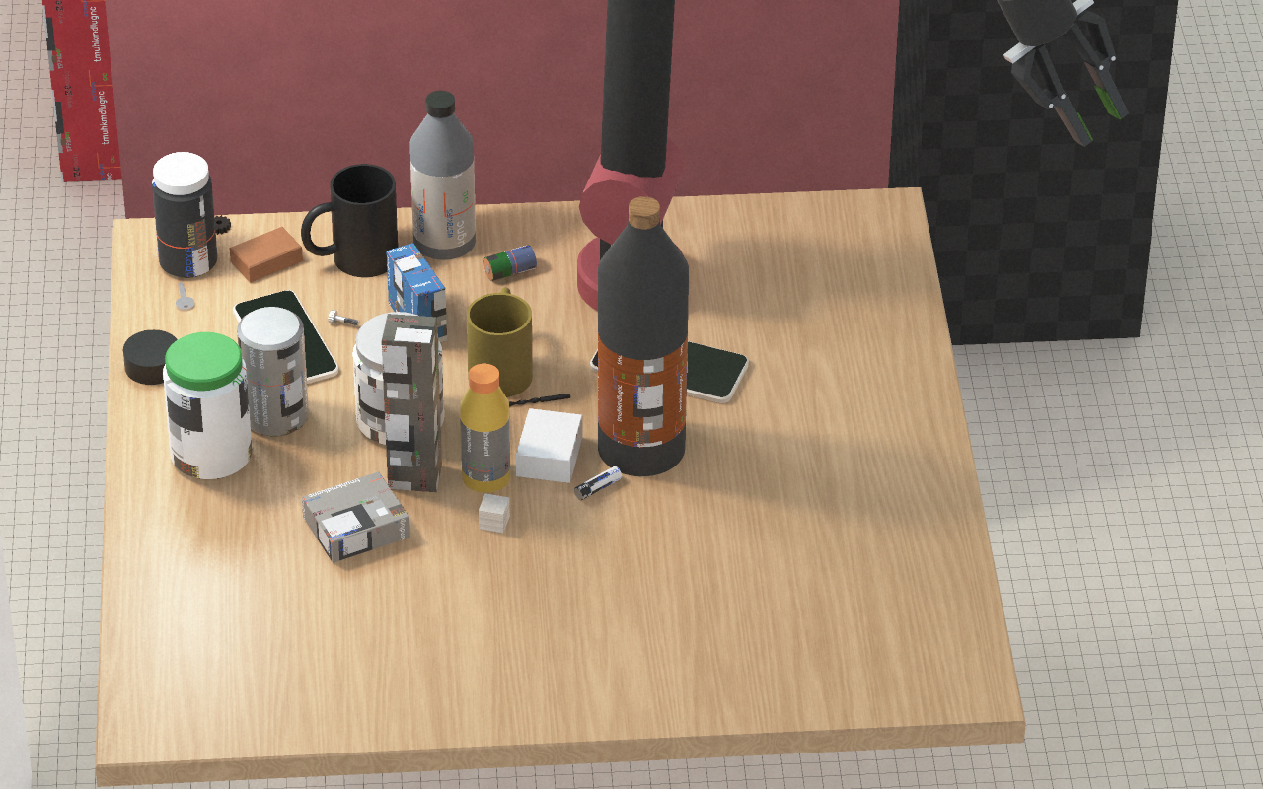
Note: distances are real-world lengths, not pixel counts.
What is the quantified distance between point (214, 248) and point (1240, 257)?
188.9cm

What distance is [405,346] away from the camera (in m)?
4.012

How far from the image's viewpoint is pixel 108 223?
5.805 metres

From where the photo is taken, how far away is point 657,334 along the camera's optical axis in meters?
4.035

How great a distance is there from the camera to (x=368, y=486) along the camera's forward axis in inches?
161.43

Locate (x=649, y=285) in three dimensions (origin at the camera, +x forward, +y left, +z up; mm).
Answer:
(3999, -18, 105)

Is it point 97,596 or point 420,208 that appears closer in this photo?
point 420,208

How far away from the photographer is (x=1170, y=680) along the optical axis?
16.910ft

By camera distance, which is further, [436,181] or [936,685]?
[436,181]

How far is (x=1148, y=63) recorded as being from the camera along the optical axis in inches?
209.51

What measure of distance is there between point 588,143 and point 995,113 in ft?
2.495

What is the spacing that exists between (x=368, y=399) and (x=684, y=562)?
0.362m

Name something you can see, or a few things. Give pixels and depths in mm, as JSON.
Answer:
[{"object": "battery", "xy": [598, 483], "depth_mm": 4130}, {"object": "box", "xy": [355, 517], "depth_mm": 4067}]

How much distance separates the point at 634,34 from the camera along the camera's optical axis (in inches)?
161.95

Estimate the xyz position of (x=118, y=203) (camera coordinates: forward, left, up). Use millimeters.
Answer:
(5837, 717, 267)

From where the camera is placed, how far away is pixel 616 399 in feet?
13.448

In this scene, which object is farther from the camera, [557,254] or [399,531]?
[557,254]

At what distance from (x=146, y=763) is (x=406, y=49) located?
1.127 m
